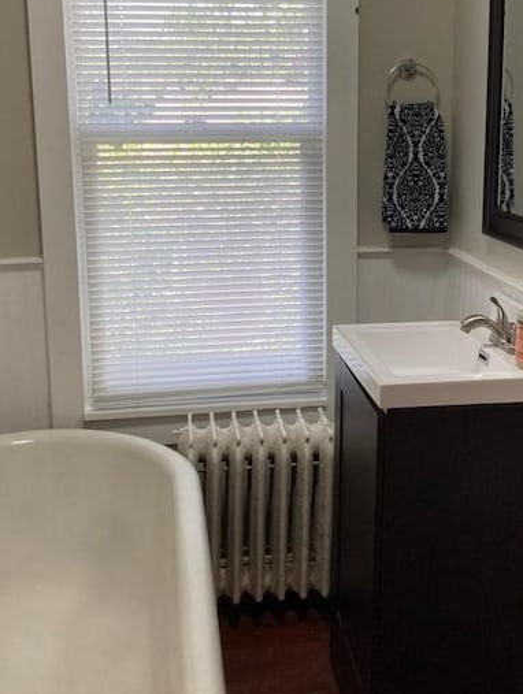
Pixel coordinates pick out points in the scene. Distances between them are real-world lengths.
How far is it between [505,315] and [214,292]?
35.2 inches

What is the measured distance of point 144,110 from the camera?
2530 mm

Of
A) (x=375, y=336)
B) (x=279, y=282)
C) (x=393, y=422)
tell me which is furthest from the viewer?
(x=279, y=282)

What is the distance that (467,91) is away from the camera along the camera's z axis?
248cm

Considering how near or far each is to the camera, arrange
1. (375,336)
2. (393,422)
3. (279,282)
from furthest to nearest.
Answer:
(279,282)
(375,336)
(393,422)

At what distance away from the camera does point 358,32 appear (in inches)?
98.8

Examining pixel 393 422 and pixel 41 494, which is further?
pixel 41 494

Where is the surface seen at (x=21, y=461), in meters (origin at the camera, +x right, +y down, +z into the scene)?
(-0.65, 0.31, 2.53)

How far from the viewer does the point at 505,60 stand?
7.12 ft

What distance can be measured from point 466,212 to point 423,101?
1.17 ft

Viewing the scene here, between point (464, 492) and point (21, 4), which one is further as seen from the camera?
point (21, 4)

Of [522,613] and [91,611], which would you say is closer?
[522,613]

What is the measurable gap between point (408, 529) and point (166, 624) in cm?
59

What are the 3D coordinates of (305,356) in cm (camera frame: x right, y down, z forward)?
(14, 3, 277)

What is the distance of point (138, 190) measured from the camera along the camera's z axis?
2.57 metres

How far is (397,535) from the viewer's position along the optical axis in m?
1.93

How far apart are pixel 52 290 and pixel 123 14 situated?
2.63ft

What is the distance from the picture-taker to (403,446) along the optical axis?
187 cm

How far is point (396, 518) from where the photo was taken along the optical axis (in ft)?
6.29

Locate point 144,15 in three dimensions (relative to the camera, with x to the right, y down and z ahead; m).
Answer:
(-0.33, -0.92, 2.46)

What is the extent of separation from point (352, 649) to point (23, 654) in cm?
80

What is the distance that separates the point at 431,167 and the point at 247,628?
1.45 metres

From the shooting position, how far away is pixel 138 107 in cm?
252
